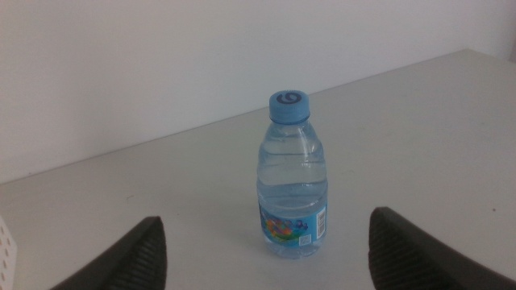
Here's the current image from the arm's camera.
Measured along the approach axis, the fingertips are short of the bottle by 6.8 inches.
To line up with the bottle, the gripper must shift right.
